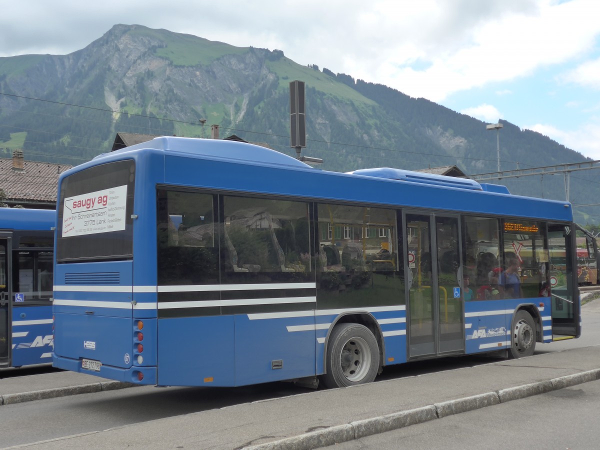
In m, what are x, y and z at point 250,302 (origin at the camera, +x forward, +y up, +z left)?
(8.24, -0.95, 0.61)

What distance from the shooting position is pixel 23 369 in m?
13.0

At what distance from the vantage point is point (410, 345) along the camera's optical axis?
10398mm

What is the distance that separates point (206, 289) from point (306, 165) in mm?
2569

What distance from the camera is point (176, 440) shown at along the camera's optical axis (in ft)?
19.6

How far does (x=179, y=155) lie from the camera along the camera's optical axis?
782 cm

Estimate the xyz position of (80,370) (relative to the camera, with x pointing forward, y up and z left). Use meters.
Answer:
(8.29, -1.79, 2.71)

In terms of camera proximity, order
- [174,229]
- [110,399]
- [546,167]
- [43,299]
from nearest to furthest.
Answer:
[174,229]
[110,399]
[43,299]
[546,167]

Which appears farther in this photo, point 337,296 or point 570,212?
point 570,212

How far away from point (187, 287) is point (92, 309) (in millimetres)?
1350

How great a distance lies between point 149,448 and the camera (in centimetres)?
575

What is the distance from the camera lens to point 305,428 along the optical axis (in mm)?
6379

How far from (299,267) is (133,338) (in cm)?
250

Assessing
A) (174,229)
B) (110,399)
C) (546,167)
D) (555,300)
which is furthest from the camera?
(546,167)

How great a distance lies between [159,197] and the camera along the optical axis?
754cm

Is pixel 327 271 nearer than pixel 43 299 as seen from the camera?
Yes

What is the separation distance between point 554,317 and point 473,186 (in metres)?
3.94

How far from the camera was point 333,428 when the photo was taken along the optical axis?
6363mm

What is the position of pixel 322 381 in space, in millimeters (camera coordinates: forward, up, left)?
(9438, -2192, -319)

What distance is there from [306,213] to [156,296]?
2.61 meters

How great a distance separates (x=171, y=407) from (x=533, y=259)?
786cm

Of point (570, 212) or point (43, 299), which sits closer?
point (43, 299)

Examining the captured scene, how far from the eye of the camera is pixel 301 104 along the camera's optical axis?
16531 mm
